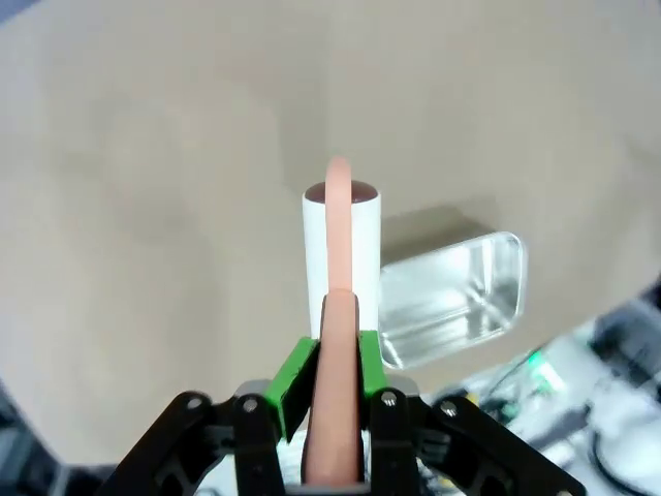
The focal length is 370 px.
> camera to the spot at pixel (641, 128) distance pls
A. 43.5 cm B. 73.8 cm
A
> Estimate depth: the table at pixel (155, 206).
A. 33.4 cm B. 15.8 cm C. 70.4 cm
A
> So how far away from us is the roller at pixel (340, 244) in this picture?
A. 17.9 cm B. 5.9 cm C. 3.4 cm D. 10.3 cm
A
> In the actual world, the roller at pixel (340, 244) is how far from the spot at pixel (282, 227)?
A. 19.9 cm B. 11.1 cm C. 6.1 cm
A
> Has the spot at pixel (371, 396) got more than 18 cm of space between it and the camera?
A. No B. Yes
A
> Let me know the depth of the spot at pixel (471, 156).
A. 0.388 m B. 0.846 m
A
